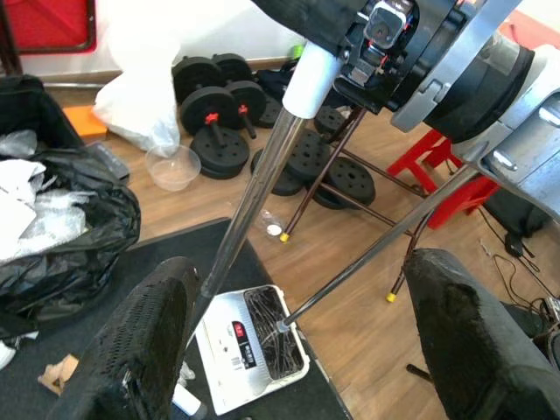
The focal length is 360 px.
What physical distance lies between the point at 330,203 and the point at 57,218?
0.77 meters

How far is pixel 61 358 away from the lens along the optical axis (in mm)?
683

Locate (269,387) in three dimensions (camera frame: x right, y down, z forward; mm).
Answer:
(-26, 392, 772)

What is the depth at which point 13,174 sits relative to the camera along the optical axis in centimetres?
66.0

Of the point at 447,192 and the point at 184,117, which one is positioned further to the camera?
the point at 184,117

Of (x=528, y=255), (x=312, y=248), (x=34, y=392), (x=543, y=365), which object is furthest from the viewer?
(x=528, y=255)

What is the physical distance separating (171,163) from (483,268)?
116.8 cm

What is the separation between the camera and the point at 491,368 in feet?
0.21

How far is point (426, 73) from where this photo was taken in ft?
0.45

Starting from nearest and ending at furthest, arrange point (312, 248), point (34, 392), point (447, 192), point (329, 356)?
point (447, 192)
point (34, 392)
point (329, 356)
point (312, 248)

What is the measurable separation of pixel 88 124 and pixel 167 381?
107.7 centimetres

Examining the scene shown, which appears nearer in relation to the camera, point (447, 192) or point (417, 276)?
point (417, 276)

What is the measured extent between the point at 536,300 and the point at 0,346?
63.34 inches

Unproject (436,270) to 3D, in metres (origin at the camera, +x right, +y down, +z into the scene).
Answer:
(0.038, 0.016, 0.088)

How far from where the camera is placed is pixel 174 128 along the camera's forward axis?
1039 millimetres

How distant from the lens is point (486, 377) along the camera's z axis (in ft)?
0.21

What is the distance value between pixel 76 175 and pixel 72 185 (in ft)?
0.08

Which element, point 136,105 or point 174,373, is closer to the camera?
point 174,373

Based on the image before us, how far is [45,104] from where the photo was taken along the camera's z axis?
28.90 inches

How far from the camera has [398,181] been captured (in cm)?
123.3

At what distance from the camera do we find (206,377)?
0.76 m

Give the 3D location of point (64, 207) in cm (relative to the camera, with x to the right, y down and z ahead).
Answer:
(-42.3, -0.1, 68.6)

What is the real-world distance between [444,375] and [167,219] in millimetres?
946
